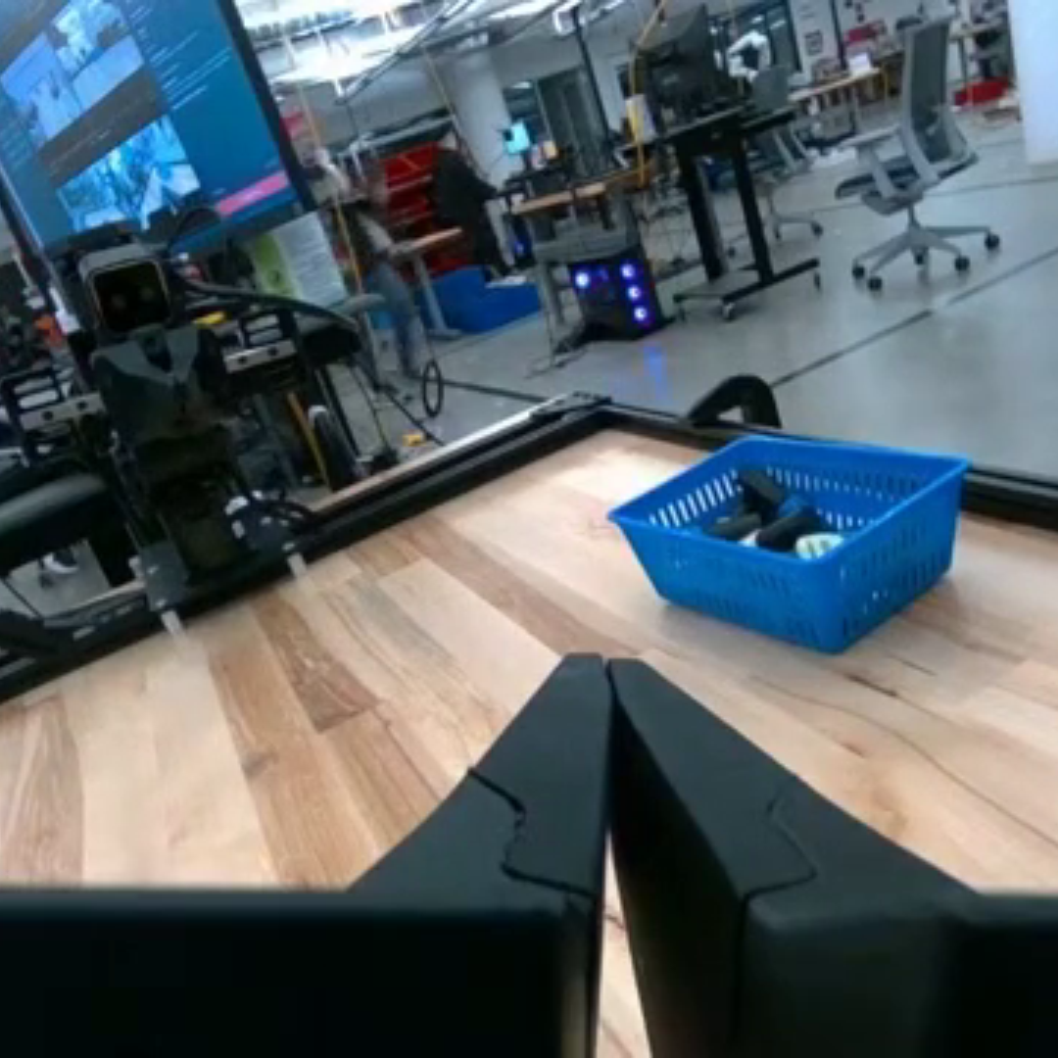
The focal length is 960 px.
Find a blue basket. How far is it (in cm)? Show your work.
Location: (850, 471)
Edges: (614, 520), (950, 561)
Size in pixels = √((950 − 614)² + (561 − 520)²) = 338 px
Real size ≈ 16.8 cm
Depth = focal length × real size / size in pixels = 960 × 16.8 / 338 = 47.7 cm
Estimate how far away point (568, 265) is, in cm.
419.8
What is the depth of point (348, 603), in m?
0.683
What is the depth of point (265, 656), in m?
0.642
